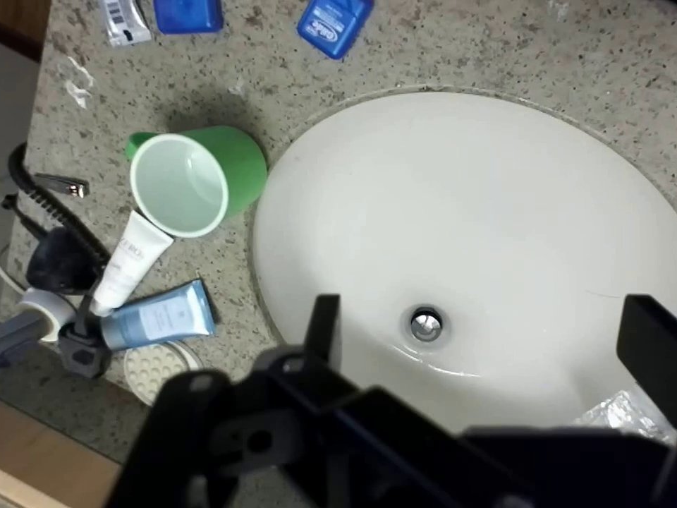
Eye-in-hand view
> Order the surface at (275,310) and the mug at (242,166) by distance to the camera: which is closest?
The mug at (242,166)
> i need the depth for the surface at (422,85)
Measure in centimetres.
About 39.9 centimeters
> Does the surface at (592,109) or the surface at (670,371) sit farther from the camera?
The surface at (592,109)
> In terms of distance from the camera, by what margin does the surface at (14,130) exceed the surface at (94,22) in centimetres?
About 60.5 centimeters
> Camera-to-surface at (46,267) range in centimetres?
About 51.1 centimeters
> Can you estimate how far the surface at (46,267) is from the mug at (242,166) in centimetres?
About 24.0 centimeters
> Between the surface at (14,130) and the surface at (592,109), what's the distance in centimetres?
About 107.4 centimeters
